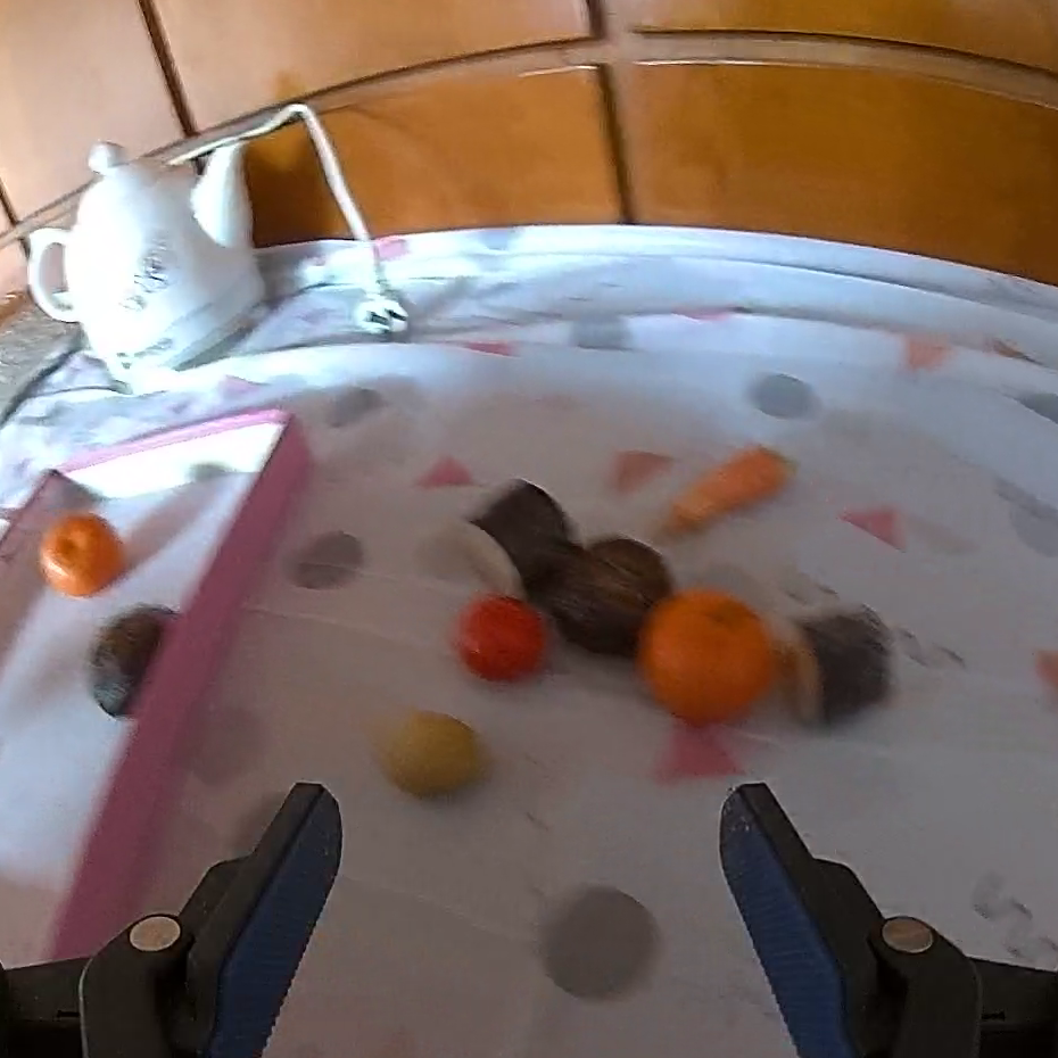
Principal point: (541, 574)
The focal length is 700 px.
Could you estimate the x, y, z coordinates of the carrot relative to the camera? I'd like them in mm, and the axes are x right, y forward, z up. (85, 259, 50)
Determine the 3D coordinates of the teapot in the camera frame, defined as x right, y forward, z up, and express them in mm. (-261, 405, 238)
